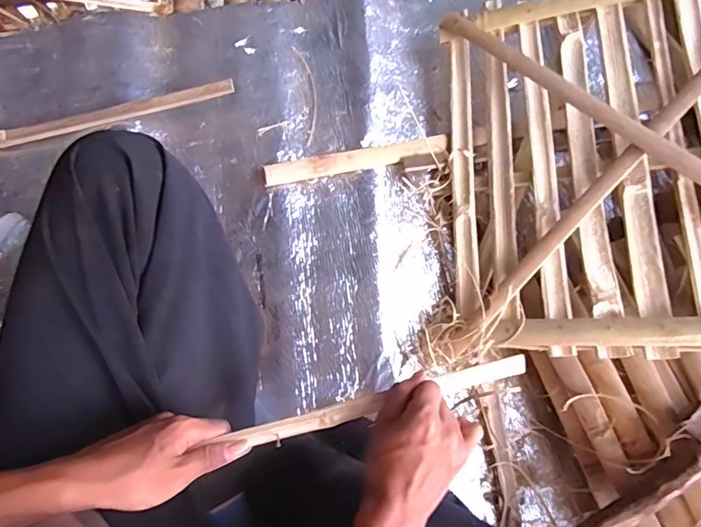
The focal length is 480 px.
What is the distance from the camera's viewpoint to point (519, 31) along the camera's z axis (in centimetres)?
66.7

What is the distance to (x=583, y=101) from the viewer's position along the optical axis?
589 mm

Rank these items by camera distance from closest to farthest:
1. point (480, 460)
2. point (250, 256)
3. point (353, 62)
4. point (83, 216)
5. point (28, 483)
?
point (28, 483) < point (83, 216) < point (480, 460) < point (250, 256) < point (353, 62)

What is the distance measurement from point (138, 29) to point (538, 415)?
75.7 centimetres

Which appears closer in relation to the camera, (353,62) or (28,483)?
(28,483)

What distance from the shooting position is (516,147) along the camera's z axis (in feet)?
2.140

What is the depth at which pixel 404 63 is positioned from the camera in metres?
0.710

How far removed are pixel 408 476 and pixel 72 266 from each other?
330 mm

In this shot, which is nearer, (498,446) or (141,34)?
(498,446)

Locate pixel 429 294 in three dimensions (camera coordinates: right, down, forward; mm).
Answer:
(101, 40, 608)

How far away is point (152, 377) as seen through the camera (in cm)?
41.9

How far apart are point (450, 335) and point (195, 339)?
28.6 cm

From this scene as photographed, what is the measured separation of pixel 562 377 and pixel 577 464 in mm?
101

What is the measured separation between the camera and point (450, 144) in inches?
25.26

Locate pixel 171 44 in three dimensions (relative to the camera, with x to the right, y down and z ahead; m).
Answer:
(-0.264, -0.322, 0.702)

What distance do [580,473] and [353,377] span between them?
0.927ft

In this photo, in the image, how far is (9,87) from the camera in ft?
2.236

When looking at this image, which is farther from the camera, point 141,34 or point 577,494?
point 141,34

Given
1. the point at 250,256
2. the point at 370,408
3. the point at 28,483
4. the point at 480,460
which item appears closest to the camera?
the point at 28,483

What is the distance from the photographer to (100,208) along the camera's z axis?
0.398 metres

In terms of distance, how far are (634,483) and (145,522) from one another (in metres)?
0.485

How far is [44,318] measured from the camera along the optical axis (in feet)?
1.375

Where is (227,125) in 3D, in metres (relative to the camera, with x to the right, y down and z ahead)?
(-0.172, -0.193, 0.667)
